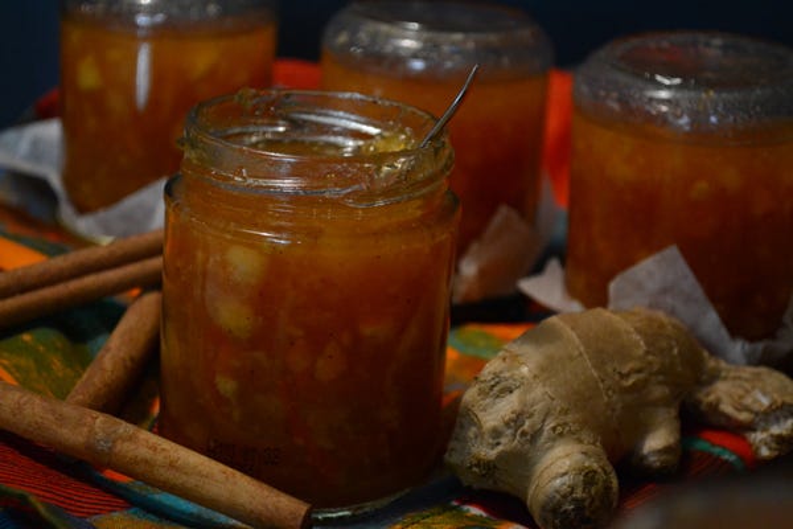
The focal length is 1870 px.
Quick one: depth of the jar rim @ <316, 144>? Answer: Its depth is about 450 mm.
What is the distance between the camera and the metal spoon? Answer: Approximately 431 mm.
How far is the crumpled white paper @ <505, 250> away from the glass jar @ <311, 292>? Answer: Roughly 161 mm.
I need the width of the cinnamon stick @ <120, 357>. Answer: Something like 11 mm.
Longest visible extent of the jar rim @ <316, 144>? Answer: around 63 mm
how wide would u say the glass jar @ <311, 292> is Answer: Close to 63 mm.
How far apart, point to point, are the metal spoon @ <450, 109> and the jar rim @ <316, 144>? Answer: Just about 38 mm.
